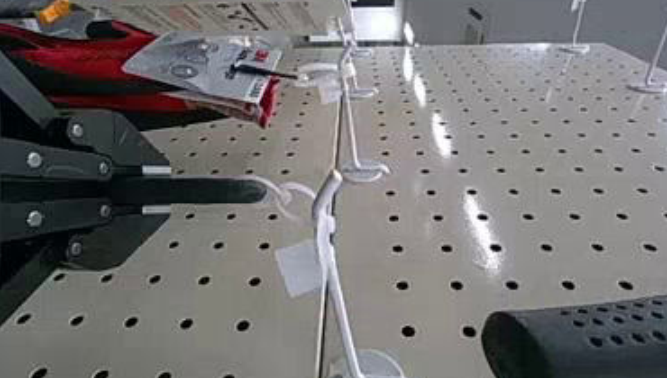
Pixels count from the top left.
Measure the point at [148, 114] to the point at [471, 54], straight line. Report lengths in centimetres. Reply in plain English.
Answer: The direct distance between the point at [148, 114] and the point at [471, 54] works out to 47.1 centimeters.
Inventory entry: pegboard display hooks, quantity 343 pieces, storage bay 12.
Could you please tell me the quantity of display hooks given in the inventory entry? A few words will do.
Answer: 343 pieces
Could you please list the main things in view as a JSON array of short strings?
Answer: ["pegboard panels", "white hooks", "black gripper", "red and black packaged items", "white tag", "black object with small holes"]
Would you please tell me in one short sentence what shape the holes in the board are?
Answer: The holes in the board are round.
Could you work out the distance between the point at [662, 236] and the white hook at [339, 306]? Report lengths in centimetres. Reply in plain English.
Answer: From the point at [662, 236] to the white hook at [339, 306] it is 21.4 centimeters.
The white hook at [339, 306] — depth? Report lengths in centimetres. Reply in plain English.
Answer: The white hook at [339, 306] has a depth from the camera of 14.2 centimeters.
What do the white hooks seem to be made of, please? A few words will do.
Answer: Metal with a white coating
